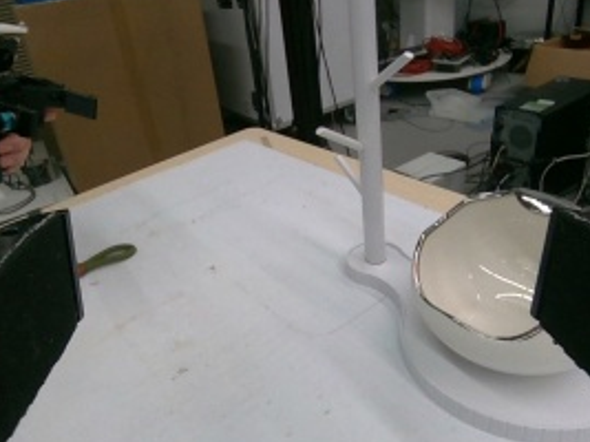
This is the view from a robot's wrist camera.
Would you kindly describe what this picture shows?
A white-topped table holds a pale bowl with a shiny silver rim beside a white stand with branch-like pegs, with dark gripper jaws at both edges and a cluttered workspace behind.
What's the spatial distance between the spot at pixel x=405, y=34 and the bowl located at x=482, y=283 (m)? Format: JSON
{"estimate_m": 3.33}
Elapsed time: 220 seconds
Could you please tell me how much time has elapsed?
220 seconds
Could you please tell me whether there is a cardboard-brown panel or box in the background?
Yes, there is a large brown panel or box in the background.
